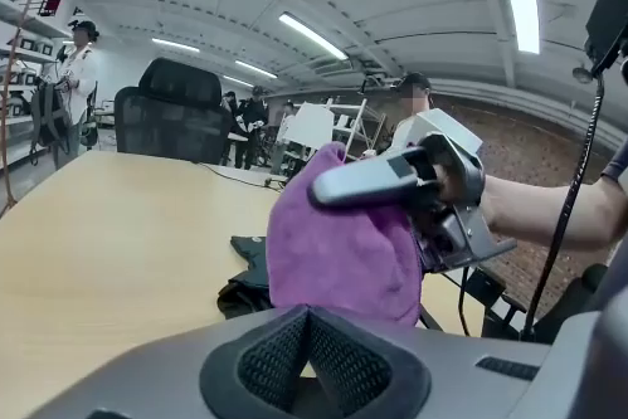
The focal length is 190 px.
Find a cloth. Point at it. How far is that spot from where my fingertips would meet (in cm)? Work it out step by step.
Where the fingertips would meet: at (318, 301), depth ≈ 11.0 cm
Cloth: at (354, 259), depth ≈ 11.9 cm
Ahead = object depth − fingertip depth = 11.9 − 11.0 = 0.9 cm
Right of the fingertips ≈ 2.3 cm
Down from the fingertips ≈ -2.4 cm
Distance = √(ahead² + right² + down²) = √(0.9² + 2.3² + (-2.4)²) = 3.4 cm
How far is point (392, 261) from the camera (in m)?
0.116
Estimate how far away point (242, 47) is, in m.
3.600
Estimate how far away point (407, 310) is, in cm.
11.2
